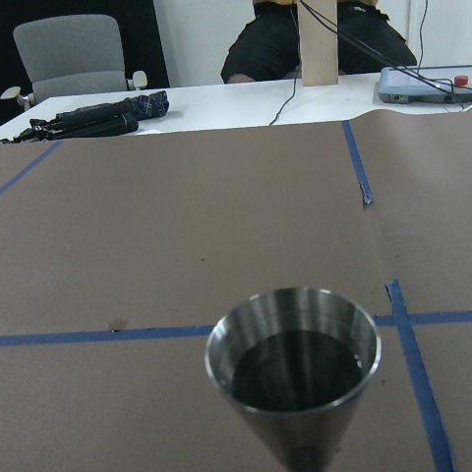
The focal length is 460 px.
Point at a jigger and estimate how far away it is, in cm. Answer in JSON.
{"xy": [293, 354], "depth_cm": 14.9}
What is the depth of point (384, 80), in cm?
106.8
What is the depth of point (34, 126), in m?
0.864
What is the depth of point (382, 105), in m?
1.004
